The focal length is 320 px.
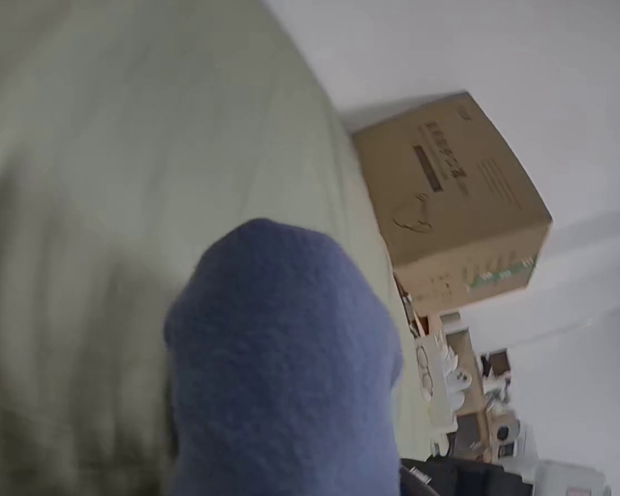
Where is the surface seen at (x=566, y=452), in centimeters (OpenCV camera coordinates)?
(256.6, 180.1, 193.7)

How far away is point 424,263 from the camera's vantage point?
0.843 meters

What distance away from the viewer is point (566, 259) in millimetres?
2057

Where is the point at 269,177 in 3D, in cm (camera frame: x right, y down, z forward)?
(-3.0, -5.4, 23.8)

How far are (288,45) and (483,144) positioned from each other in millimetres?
658

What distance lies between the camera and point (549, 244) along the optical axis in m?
2.012

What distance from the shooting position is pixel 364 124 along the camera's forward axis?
1146mm

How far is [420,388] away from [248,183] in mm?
687

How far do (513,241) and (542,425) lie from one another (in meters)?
2.748

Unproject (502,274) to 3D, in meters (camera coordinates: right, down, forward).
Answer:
(0.658, 0.062, 0.958)

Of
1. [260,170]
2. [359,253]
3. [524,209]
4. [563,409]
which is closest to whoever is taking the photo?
[260,170]

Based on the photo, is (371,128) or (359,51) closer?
(359,51)

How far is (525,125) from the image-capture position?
1.138 m

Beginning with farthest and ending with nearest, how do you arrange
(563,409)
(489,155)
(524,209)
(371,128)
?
(563,409)
(371,128)
(489,155)
(524,209)

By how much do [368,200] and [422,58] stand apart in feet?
1.835

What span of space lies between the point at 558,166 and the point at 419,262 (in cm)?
124.6

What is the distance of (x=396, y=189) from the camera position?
3.161 ft

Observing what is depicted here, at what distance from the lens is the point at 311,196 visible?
1.065 ft

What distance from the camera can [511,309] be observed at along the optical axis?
2681mm

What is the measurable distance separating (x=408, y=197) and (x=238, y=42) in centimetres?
72.9

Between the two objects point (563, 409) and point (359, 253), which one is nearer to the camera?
point (359, 253)

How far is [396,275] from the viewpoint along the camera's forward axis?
882 millimetres
